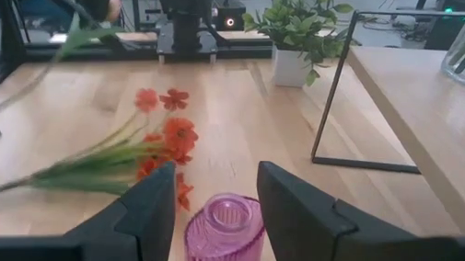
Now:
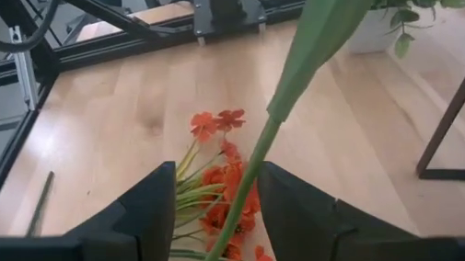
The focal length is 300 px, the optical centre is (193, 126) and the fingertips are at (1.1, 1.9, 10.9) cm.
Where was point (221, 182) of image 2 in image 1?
[160, 140]
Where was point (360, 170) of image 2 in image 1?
[270, 153]
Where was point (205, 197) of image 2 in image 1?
[143, 151]
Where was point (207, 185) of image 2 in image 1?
[146, 143]
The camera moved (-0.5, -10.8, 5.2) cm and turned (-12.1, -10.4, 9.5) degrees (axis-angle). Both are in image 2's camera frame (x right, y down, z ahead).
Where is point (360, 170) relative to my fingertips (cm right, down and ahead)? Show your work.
In image 1: (270, 153)
Lens distortion: small
Without the rotation = (270, 153) rotated by (12.1, 10.4, -9.5) degrees = (331, 70)
Parallax in y = 70 - 170 = -100 px
Pixels from centre = 70 - 126 = -56 px
Depth = (focal length * move down - pixels from centre * move ahead) / parallax = (300 * (-10.8) - (-56) * 5.2) / (-100) = (-3240 - (-291.2)) / (-100) = -2948.8 / (-100) = 29.5 cm
Right of the camera ~ 16.6 cm
Down from the camera ~ 4.3 cm
From the fingertips = (right, down, depth) - fingertips = (16.6, 4.3, 29.5) - (1.1, 1.9, 10.9) = (15.5, 2.4, 18.6) cm
Between the fingers? no
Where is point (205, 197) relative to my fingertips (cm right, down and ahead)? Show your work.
In image 1: (143, 151)
Lens distortion: small
Without the rotation = (143, 151) rotated by (12.1, 10.4, -9.5) degrees = (197, 91)
Parallax in y = 91 - 197 = -106 px
Pixels from centre = 91 - 126 = -35 px
Depth = (focal length * move down - pixels from centre * move ahead) / parallax = (300 * (-10.8) - (-35) * 5.2) / (-106) = (-3240 - (-182)) / (-106) = -3058 / (-106) = 28.8 cm
Right of the camera = (x - centre x) * depth / focal length = (205 - 193) * 28.8 / 300 = 1.2 cm
Down from the camera = (y - centre y) * depth / focal length = (197 - 126) * 28.8 / 300 = 6.8 cm
From the fingertips = (right, down, depth) - fingertips = (1.2, 6.8, 28.8) - (1.1, 1.9, 10.9) = (0.1, 4.9, 17.9) cm
Between the fingers? no
